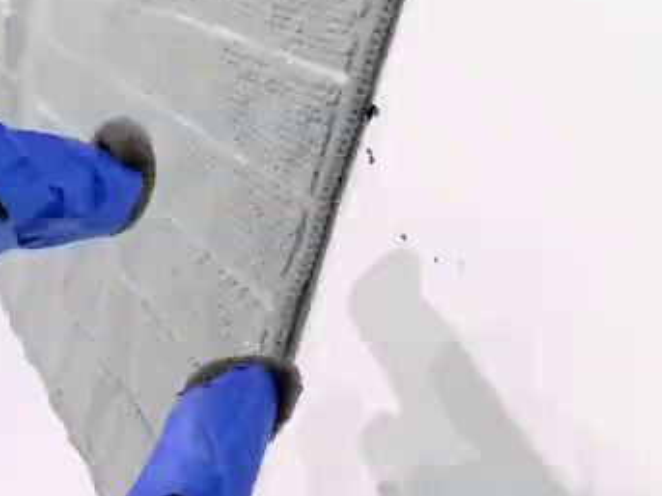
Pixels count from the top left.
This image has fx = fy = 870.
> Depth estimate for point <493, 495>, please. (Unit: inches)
Somewhere near 5.0 in.
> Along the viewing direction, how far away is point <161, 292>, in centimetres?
About 22.4 cm.
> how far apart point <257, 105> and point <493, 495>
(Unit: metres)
~0.106 m
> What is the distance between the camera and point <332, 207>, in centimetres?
Looks like 16.9 cm.
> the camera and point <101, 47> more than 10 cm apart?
Yes
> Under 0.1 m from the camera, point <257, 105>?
No
